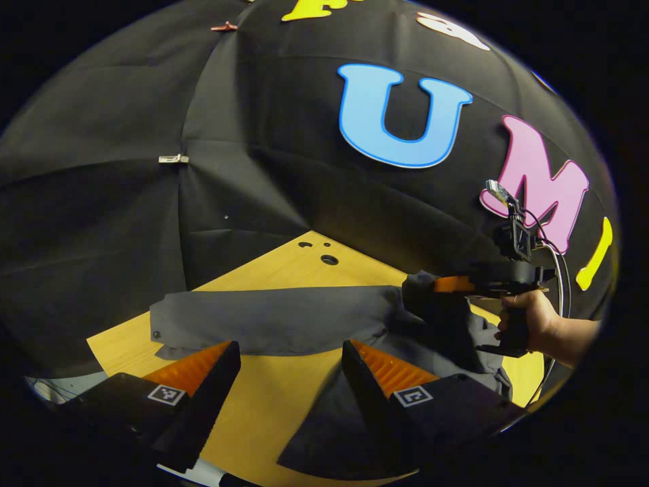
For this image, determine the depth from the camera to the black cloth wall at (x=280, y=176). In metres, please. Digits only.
0.681

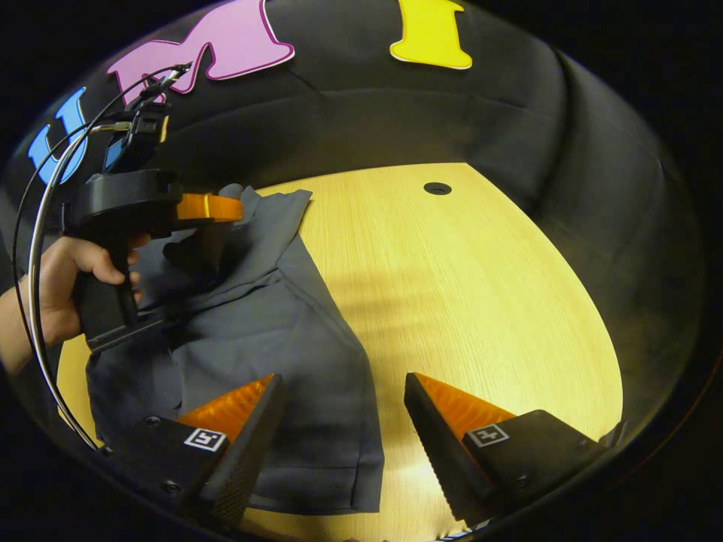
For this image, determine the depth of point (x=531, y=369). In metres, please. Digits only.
0.180

